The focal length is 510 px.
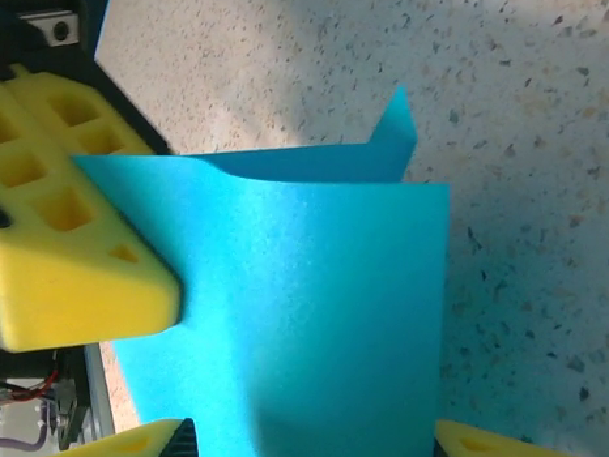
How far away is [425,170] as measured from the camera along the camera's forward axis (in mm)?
143

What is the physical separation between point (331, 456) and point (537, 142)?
3.20 inches

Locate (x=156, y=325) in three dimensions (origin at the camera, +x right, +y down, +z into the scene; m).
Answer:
(-0.032, 0.021, 0.110)

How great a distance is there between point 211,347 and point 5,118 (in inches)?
2.56

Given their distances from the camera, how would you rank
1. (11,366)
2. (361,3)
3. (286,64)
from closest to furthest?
1. (361,3)
2. (286,64)
3. (11,366)

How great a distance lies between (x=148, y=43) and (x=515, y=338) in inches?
14.98

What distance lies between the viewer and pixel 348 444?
0.081m

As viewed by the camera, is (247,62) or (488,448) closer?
(488,448)

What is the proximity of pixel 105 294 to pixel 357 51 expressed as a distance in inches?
4.73

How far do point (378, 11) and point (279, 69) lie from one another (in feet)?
0.201

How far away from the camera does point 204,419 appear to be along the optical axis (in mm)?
113

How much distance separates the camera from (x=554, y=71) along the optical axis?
11.6 centimetres

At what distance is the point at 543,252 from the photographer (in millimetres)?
111

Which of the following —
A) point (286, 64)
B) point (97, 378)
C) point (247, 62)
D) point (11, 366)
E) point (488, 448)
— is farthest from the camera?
point (11, 366)

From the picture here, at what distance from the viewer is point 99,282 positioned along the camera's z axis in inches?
3.94

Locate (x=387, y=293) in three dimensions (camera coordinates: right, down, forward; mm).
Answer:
(12, 9, 74)

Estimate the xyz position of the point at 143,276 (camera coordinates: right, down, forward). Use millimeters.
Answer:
(-33, 10, 103)

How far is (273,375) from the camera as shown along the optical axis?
0.088 metres

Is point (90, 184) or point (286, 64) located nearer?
point (90, 184)

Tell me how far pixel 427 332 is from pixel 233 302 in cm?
3.6

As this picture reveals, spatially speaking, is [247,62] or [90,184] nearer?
[90,184]

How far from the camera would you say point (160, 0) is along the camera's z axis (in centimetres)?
39.6

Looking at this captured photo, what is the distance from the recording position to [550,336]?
4.17 inches
